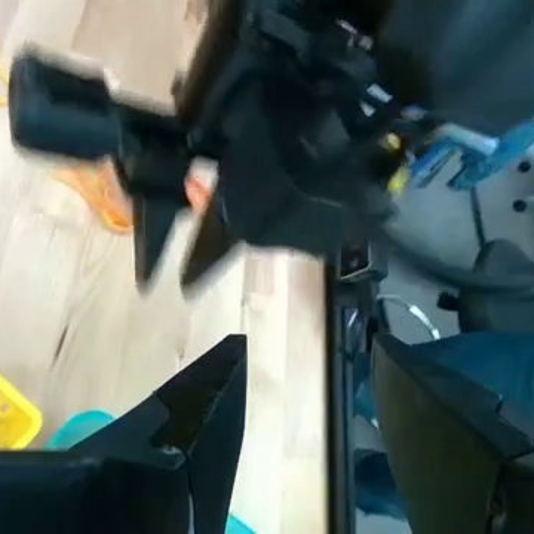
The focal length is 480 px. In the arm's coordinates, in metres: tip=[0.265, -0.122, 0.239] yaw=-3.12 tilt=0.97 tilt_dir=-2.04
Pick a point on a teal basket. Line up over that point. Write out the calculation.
Teal basket: pixel (79, 424)
Where the gripper would land: (41, 453)
Error right in the image ≈ 0.005 m
Error up in the image ≈ 0.010 m
Image right, in the arm's axes = (cos(yaw), sin(yaw)) = (cos(-3.12), sin(-3.12)) = (-1.000, -0.022)
Image up, in the arm's axes = (-sin(yaw), cos(yaw)) = (0.022, -1.000)
Move = error right * image right + error up * image up = 0.005 * (-1.000, -0.022) + 0.010 * (0.022, -1.000) = (-0.005, -0.010) m
New position = tip + move = (0.265, -0.122) + (-0.005, -0.010) = (0.260, -0.132) m
Length of the move = sqrt((-0.005)^2 + (-0.010)^2) = 0.011 m
Lined up before the move (within 0.02 m)? 0.011 < 0.02, so yes
